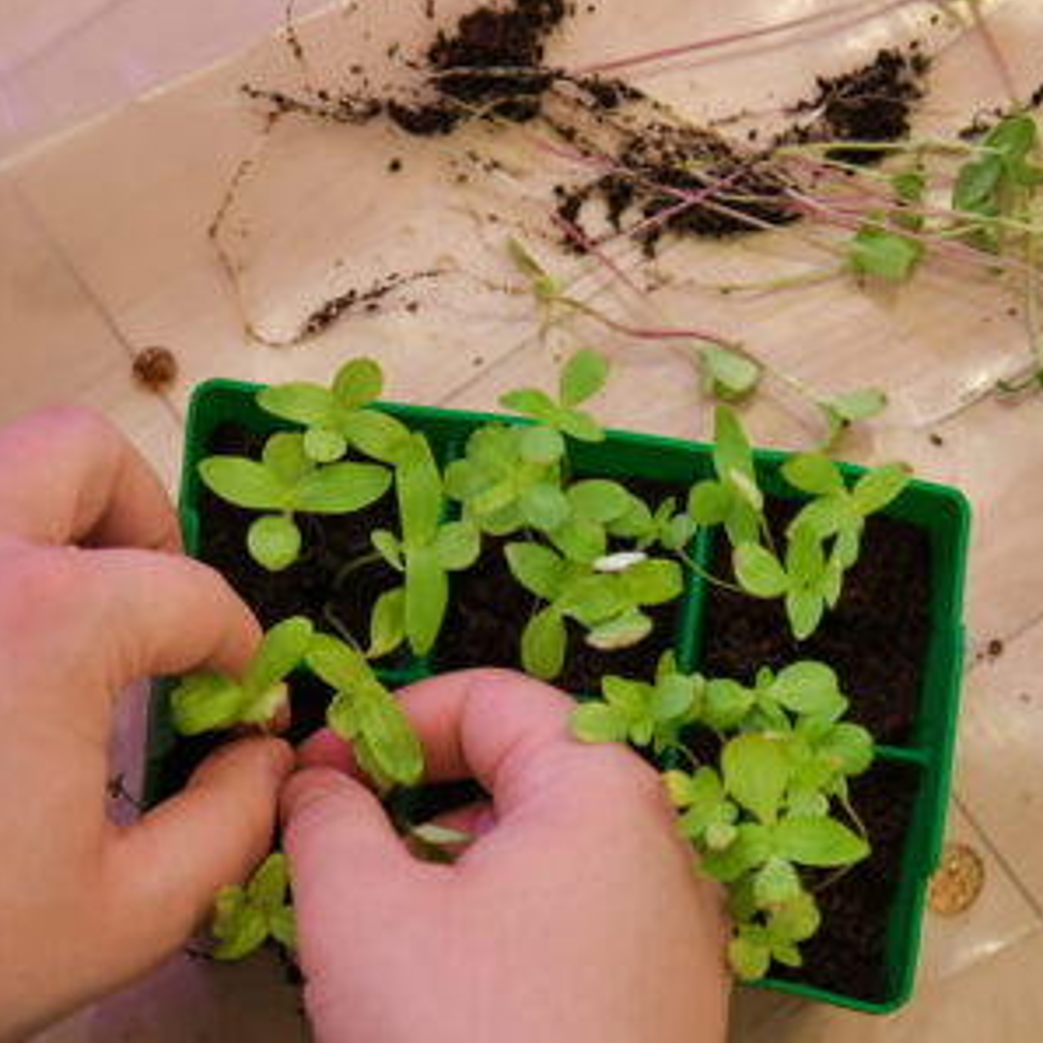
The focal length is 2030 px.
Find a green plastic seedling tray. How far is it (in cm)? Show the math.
Pixel: (687, 631)
Edge pixels: (190, 428), (953, 743)
Size in pixels = sqrt((953 - 190)^2 + (743 - 428)^2) = 825 px
Actual size: about 18.8 cm
Distance = focal length * actual size / size in pixels = 2030 * 18.8 / 825 = 46.3 cm
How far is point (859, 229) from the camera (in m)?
0.524
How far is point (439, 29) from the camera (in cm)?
54.5
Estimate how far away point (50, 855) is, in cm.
37.4
